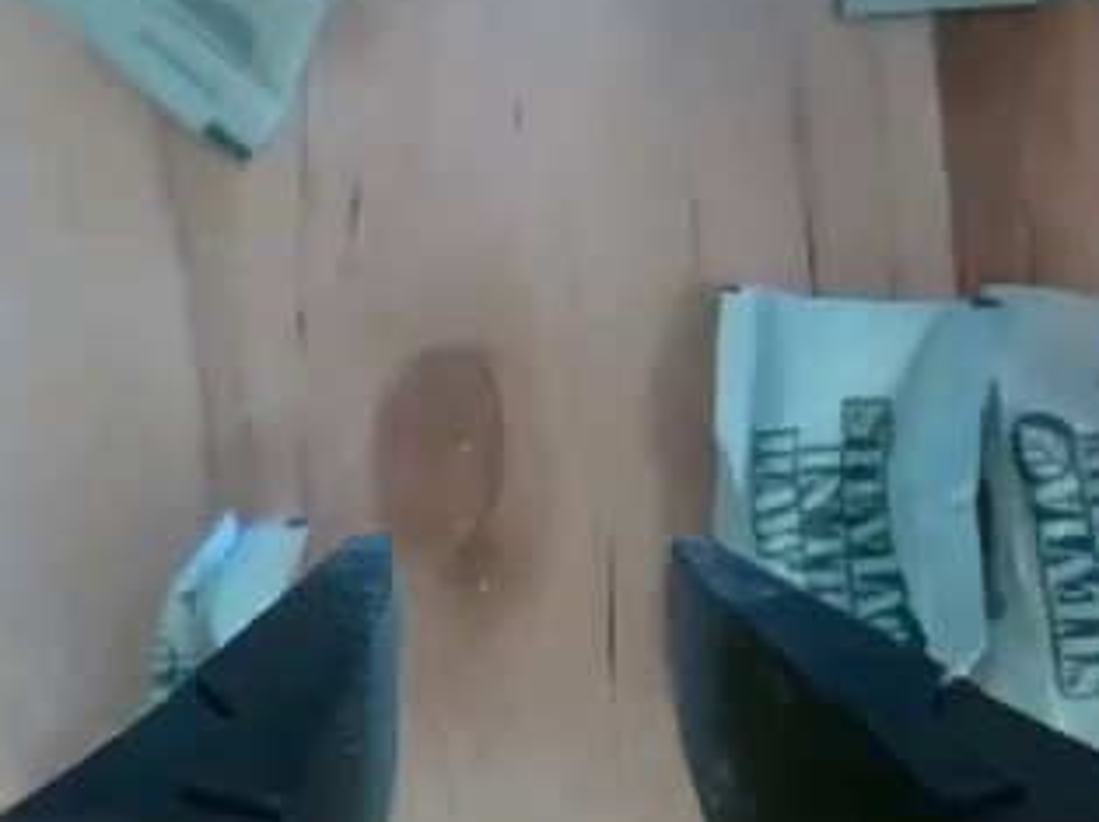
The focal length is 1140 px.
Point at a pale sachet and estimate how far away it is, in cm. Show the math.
Position in the image: (852, 379)
Opposite edges: (720, 475), (976, 482)
Apparent size = sqrt((976 - 720)**2 + (482 - 475)**2) = 256 px
Real size ~ 3.0 cm
Distance from the camera = focal length * real size / apparent size = 1140 * 3.0 / 256 = 13.4 cm
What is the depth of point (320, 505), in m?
0.145
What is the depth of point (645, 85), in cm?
14.3
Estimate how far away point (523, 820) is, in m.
0.143
